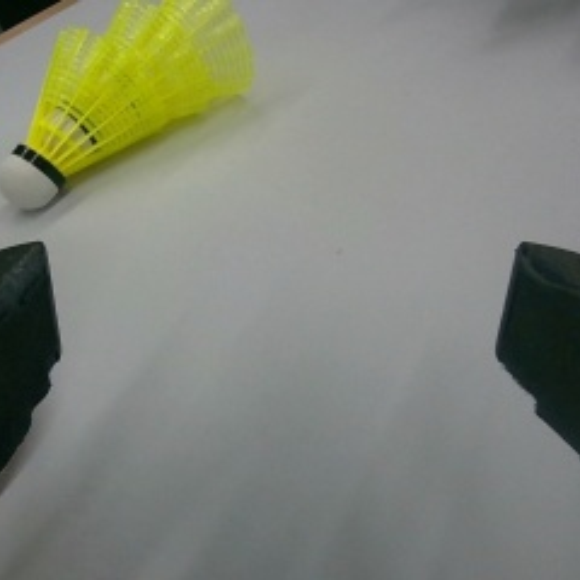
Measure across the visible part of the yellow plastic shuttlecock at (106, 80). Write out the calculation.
Real span: about 5.9 cm
Opposite edges: (77, 29), (139, 138)
Span in the image = sqrt((139 - 77)^2 + (138 - 29)^2) = 125 px
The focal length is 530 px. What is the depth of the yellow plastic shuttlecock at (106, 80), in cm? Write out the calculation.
Distance = focal length * real span / span in the image = 530 * 5.9 / 125 = 25.0 cm
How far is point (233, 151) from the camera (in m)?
0.254
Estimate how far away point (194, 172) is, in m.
0.248
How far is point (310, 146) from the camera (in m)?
0.245
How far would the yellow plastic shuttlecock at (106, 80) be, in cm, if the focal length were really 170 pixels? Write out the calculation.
Distance = focal length * real span / span in the image = 170 * 5.9 / 125 = 8.0 cm
